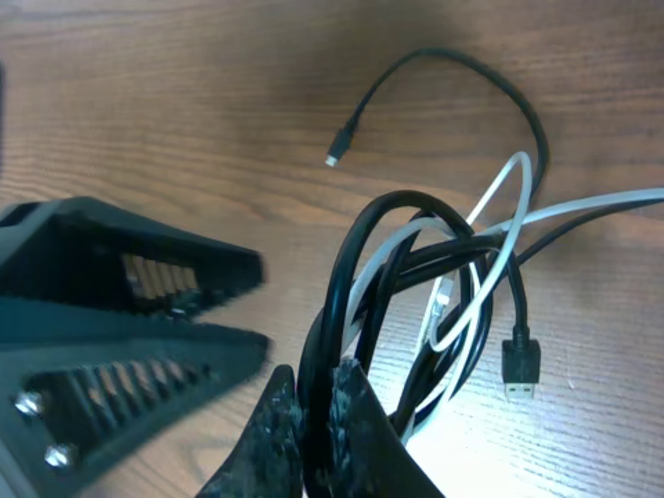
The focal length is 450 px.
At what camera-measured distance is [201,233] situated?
398mm

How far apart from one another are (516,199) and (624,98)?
0.077 m

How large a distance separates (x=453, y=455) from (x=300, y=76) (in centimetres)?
29.6

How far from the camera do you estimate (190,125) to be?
40.8cm

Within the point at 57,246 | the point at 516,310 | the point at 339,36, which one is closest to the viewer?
the point at 57,246

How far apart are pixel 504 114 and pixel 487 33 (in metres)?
0.054

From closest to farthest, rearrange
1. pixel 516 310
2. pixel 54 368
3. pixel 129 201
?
pixel 54 368 < pixel 516 310 < pixel 129 201

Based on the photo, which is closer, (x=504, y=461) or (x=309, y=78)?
(x=504, y=461)

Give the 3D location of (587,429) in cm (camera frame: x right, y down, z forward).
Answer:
(14.5, 10.3, 26.3)

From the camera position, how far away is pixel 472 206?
0.293 metres

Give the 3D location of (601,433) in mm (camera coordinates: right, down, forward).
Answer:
(151, 104, 260)

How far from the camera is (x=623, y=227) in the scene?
0.840 ft

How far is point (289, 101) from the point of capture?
14.06 inches

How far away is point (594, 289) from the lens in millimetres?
262

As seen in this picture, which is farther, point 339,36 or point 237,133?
point 237,133

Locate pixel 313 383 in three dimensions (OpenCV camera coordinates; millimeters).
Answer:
(-4, 27, 90)

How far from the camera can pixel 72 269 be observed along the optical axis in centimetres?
16.6

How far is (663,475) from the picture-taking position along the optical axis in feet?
0.811

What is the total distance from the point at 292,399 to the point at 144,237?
4.33 inches

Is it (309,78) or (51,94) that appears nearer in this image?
(309,78)

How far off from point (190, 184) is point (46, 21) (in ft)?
1.081

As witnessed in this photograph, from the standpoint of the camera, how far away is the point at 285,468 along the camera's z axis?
64 mm

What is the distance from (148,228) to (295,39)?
0.251m
